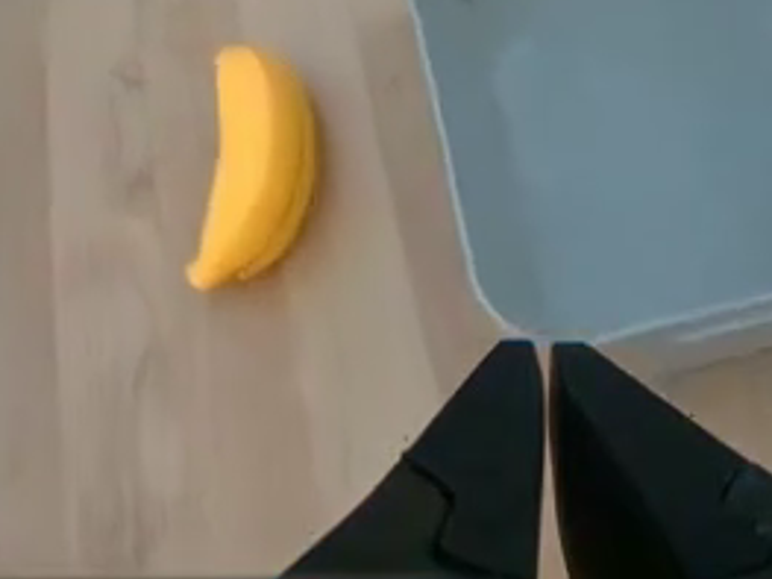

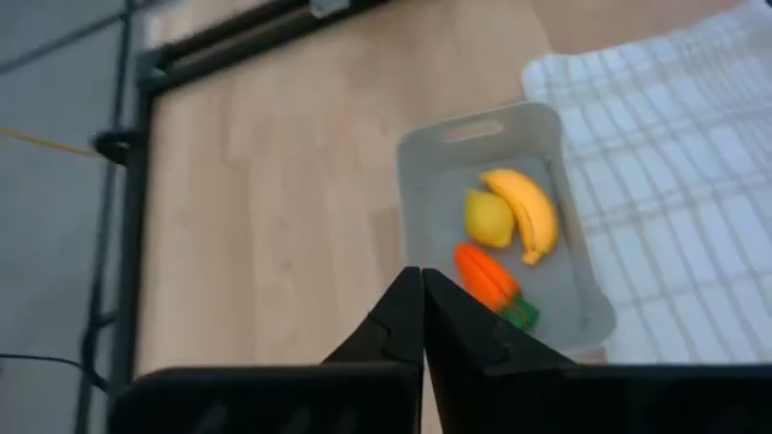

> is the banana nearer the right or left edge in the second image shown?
right
